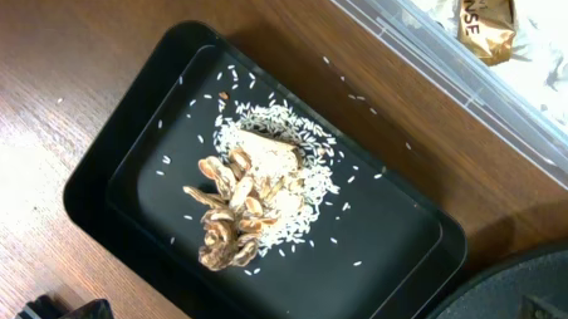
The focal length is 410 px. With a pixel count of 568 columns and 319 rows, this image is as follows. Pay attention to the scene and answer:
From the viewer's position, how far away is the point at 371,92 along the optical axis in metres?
0.319

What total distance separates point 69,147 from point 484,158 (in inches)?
13.76

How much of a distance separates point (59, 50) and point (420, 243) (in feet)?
1.130

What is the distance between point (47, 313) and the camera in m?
0.379

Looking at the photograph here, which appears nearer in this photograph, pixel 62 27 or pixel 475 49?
pixel 475 49

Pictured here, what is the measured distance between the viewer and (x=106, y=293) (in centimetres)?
37.7

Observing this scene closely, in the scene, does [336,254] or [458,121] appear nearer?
[458,121]

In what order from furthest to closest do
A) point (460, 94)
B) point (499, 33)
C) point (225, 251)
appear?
1. point (225, 251)
2. point (460, 94)
3. point (499, 33)

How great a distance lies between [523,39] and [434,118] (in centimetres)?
8.1

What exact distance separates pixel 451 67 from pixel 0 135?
1.282ft

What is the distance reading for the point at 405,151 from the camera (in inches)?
12.50

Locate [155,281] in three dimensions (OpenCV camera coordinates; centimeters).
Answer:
(-10.4, 10.0, 33.6)

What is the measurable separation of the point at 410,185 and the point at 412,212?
1.09 inches

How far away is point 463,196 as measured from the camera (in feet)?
1.021

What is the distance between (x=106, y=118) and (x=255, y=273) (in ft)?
0.605

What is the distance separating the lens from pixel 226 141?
0.339 m

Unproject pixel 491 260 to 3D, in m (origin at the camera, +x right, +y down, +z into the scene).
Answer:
(0.166, 0.081, 0.310)

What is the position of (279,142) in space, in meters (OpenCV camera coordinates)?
(-0.003, -0.013, 0.320)

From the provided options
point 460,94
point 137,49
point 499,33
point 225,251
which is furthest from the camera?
point 137,49

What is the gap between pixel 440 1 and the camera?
27.8 centimetres

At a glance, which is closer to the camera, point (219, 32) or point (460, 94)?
point (460, 94)

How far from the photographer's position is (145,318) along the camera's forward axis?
0.372 meters

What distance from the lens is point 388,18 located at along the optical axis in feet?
1.005
